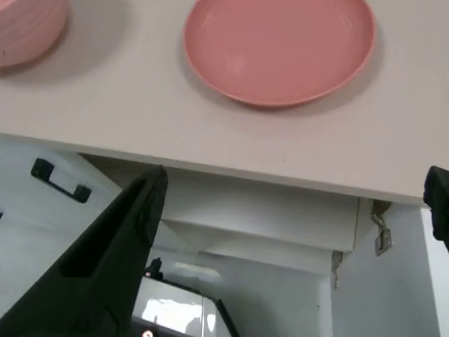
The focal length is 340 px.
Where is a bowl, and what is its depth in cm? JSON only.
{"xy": [4, 31], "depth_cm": 26.2}
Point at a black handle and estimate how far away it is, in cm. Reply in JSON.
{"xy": [43, 167], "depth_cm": 38.3}
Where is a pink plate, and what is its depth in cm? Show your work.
Location: (278, 50)
Opposite edges: (187, 53), (369, 53)
Apparent size = 369 - 187 = 182 px
True size ≈ 15.8 cm
Distance from the camera = focal length · true size / apparent size = 340 · 15.8 / 182 = 29.5 cm
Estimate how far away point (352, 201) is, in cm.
61.7
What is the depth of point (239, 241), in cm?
87.7
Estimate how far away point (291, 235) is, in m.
0.60
